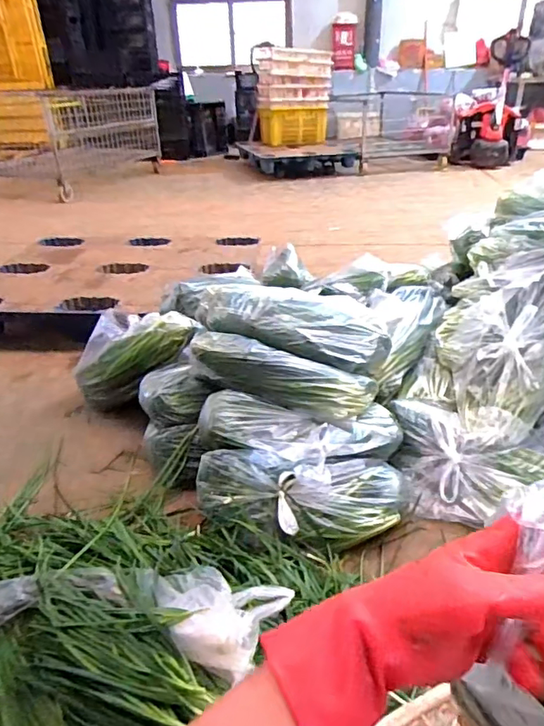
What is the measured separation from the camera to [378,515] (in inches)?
40.65

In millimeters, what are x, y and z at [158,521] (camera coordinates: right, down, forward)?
(-250, 347, 1095)

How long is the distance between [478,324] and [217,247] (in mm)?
1519

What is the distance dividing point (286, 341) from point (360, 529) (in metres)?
0.466

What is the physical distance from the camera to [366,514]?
103.6 cm

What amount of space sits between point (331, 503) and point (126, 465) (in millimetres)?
561

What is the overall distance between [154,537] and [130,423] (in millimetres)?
489

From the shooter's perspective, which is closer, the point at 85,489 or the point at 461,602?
the point at 461,602

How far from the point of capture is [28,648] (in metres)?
0.793

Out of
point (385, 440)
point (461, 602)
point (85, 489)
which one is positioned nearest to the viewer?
point (461, 602)

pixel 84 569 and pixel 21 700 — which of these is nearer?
pixel 21 700

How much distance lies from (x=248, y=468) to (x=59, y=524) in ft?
1.356

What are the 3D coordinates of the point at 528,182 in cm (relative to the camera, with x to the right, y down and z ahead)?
(79.8, -56.0, 155.7)

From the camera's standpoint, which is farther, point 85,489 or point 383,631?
point 85,489

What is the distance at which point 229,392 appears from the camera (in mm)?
1177

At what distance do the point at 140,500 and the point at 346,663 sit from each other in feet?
3.143

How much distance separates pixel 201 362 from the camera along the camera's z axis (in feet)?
3.981

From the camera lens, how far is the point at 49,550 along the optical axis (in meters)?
0.956

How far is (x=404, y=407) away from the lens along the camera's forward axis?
120.3 cm

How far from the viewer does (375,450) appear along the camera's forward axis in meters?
1.112

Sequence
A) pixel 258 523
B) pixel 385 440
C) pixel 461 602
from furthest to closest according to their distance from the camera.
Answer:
pixel 385 440 > pixel 258 523 > pixel 461 602

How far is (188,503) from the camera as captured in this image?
1150 millimetres

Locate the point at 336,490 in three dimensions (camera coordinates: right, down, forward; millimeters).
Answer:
(135, 266, 1037)
